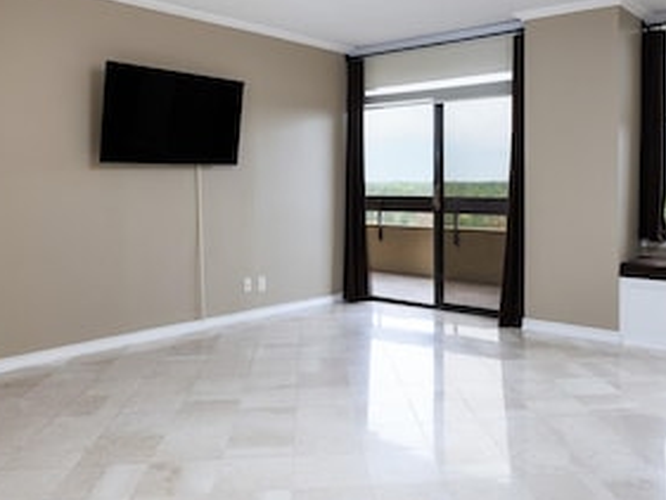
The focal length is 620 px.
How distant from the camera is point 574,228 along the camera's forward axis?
200 inches

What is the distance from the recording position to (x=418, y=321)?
231 inches

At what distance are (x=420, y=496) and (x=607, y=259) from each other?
3062 millimetres

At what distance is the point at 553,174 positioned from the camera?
5153mm

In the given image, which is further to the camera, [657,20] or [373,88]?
[373,88]

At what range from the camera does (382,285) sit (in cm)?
707

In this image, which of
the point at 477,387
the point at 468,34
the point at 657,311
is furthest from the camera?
the point at 468,34

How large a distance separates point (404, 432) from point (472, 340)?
6.60 ft

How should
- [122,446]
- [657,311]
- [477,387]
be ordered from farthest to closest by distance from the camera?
[657,311] > [477,387] > [122,446]

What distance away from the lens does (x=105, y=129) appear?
4.82 metres

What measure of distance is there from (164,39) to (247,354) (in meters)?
2.69

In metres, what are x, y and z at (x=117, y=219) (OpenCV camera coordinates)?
(-1.68, -0.28, 5.08)

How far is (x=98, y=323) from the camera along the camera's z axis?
5.04 meters

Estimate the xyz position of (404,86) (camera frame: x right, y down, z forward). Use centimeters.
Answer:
(76, -173, 630)

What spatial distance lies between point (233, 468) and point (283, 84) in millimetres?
4078

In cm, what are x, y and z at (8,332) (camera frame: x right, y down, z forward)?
(-221, 54, 458)

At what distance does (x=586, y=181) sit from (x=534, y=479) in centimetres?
294

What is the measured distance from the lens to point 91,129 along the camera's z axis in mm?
4857

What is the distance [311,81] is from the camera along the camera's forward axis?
20.9ft

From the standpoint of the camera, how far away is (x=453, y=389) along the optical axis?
156 inches

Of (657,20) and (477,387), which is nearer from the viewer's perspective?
(477,387)

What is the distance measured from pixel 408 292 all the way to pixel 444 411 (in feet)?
10.5

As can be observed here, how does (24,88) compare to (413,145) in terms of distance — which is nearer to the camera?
(24,88)
